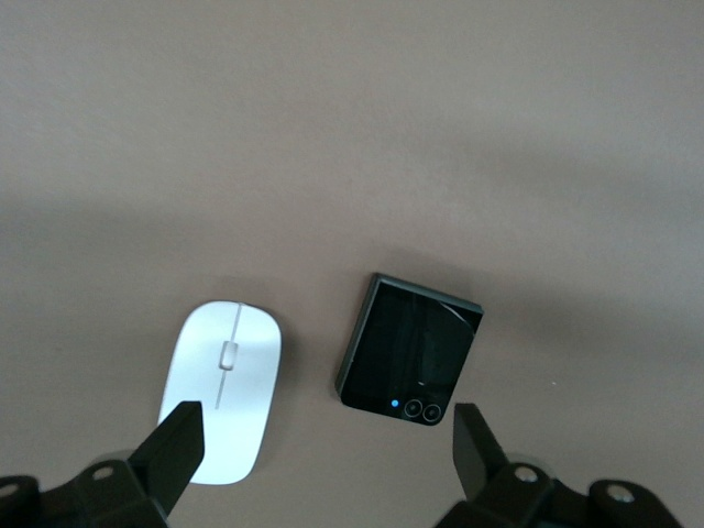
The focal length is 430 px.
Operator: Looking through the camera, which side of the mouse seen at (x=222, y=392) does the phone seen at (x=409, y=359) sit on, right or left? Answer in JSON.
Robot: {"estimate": "right"}
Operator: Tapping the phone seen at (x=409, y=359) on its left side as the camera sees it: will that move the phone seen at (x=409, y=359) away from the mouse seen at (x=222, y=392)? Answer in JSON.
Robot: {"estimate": "yes"}
